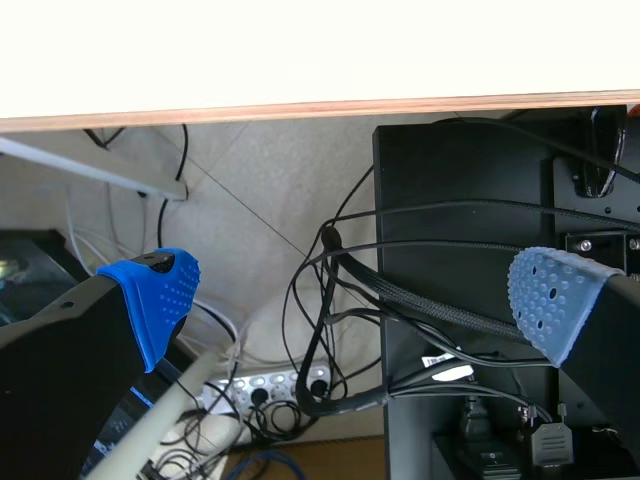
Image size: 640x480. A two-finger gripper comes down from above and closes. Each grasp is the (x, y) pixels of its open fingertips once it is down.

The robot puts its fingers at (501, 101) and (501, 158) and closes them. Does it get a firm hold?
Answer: Yes

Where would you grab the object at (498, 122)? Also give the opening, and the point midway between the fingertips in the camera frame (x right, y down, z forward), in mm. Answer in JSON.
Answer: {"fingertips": [[493, 144], [514, 111]], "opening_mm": 35, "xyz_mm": [164, -108, 352]}

